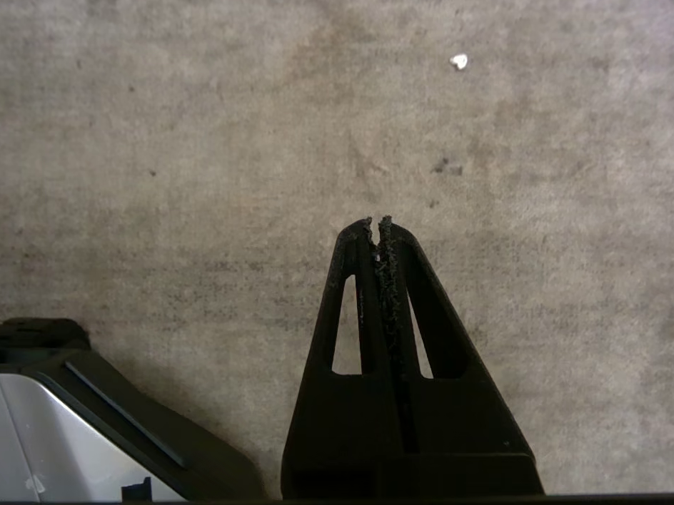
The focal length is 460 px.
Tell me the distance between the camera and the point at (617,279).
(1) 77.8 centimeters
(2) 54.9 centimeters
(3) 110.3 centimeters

(2) 54.9 centimeters

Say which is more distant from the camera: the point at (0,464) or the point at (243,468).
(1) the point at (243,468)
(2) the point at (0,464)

(1) the point at (243,468)

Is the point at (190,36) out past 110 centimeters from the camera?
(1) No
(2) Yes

(1) No

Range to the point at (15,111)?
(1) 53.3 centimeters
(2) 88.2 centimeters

(1) 53.3 centimeters

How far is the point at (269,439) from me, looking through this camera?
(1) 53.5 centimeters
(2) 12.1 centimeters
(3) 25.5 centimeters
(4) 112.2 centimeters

(1) 53.5 centimeters

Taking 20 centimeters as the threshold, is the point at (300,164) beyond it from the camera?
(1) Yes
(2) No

(1) Yes

